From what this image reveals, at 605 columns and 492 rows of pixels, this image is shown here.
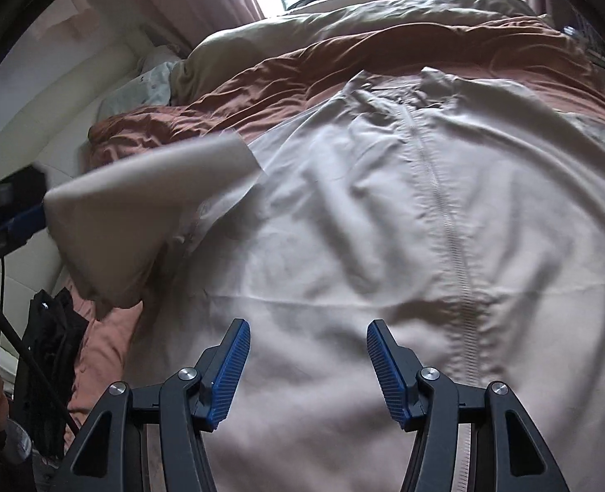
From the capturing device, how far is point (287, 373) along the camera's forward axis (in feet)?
0.669

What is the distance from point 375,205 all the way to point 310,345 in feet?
0.499

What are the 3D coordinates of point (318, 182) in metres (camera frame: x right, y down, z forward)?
(0.019, -0.076, 0.301)

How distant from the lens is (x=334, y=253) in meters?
0.249

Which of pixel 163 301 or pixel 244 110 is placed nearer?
pixel 163 301

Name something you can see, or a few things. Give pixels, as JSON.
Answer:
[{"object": "zip", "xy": [448, 225]}]

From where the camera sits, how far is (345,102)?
14.49 inches

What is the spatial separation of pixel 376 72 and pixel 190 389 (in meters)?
0.583

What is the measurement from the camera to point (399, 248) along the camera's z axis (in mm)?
224

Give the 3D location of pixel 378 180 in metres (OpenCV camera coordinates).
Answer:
(0.083, -0.073, 0.270)

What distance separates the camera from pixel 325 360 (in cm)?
20.0

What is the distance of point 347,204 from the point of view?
0.269 meters

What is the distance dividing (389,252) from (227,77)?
753 mm

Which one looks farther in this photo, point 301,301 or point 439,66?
point 439,66

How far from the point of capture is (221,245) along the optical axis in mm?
305

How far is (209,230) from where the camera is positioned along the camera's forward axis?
0.326 m
